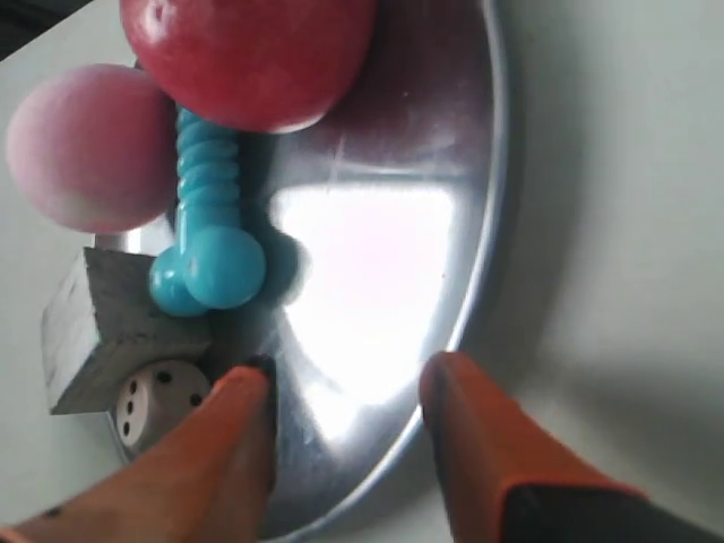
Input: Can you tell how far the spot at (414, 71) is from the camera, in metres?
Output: ~0.173m
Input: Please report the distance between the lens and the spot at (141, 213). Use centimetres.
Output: ~25.9cm
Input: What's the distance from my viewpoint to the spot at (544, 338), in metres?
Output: ~0.133m
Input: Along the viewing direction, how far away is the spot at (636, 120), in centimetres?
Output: ~12.4cm
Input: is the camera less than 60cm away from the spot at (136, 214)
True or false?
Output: True
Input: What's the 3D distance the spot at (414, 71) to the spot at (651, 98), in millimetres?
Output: ~73mm
